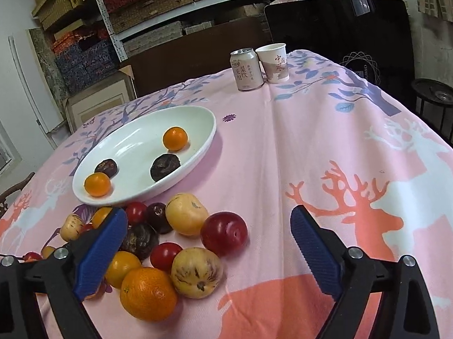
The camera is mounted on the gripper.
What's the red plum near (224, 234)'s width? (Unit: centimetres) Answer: 3.8 centimetres
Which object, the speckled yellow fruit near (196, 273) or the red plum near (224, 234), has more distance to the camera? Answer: the red plum
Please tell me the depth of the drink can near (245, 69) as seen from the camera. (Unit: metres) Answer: 0.451 metres
